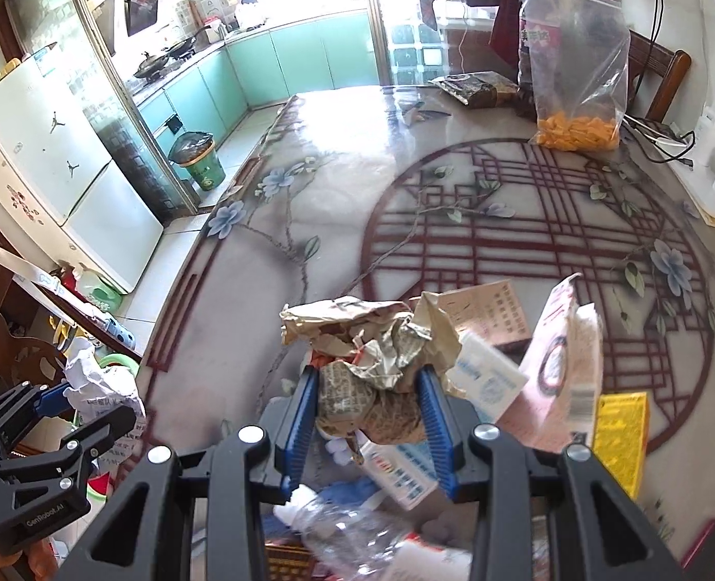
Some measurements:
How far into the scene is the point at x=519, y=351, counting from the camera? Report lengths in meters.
0.229 m.
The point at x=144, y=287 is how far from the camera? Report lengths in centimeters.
147.6 cm.
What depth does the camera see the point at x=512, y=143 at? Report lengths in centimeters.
38.0 cm.
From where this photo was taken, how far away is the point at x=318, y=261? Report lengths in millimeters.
320 mm.
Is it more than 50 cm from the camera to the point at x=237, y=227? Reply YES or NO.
NO.
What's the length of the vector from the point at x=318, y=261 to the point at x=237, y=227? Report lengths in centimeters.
13.8 cm.
